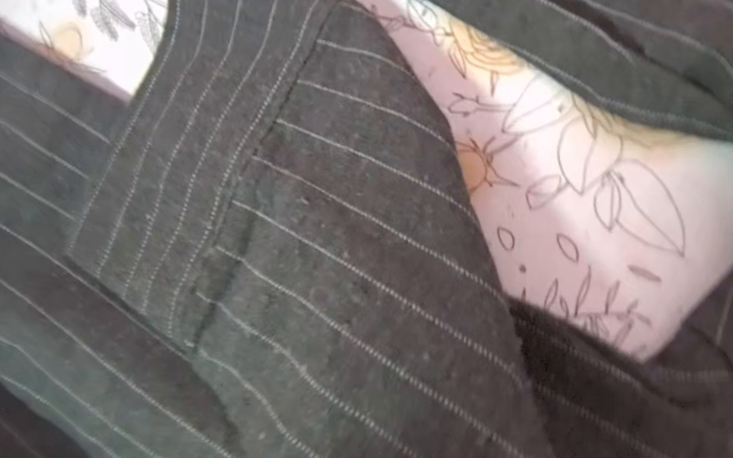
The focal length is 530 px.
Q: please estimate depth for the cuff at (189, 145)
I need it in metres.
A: 0.155 m
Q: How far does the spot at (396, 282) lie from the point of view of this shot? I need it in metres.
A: 0.111 m
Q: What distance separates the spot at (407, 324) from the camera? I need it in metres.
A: 0.106 m
